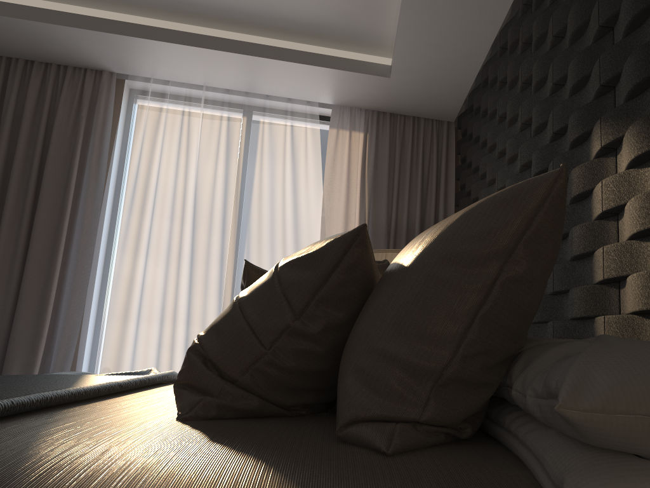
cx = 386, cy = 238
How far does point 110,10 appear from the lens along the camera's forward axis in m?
3.40

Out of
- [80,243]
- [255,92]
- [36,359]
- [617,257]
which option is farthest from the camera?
[255,92]

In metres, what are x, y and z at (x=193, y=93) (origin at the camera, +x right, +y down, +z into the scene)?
(-1.37, -1.03, 3.98)

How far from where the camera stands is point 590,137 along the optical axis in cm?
184

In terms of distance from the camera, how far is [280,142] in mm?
4015

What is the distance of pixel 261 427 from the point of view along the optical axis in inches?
40.0

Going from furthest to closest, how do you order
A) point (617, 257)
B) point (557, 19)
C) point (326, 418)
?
point (557, 19), point (617, 257), point (326, 418)

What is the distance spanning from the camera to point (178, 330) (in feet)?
12.2

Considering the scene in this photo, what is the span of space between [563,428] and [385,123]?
369 cm

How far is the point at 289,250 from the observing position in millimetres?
3962

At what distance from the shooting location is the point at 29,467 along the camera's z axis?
0.70 metres

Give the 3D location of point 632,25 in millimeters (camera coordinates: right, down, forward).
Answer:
(690, -595, 1564)

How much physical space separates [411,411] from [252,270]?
784 mm

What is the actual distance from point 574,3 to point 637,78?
2.38 feet

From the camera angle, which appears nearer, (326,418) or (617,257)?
(326,418)

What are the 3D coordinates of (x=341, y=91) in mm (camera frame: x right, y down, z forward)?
(-311, -1031, 3913)

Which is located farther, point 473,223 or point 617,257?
point 617,257

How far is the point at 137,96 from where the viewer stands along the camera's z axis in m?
3.84

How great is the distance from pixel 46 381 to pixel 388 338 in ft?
3.58

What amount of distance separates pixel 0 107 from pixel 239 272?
1.87 m

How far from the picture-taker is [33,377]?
163 cm

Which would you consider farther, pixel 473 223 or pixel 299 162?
pixel 299 162

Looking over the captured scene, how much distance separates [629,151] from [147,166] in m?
3.22
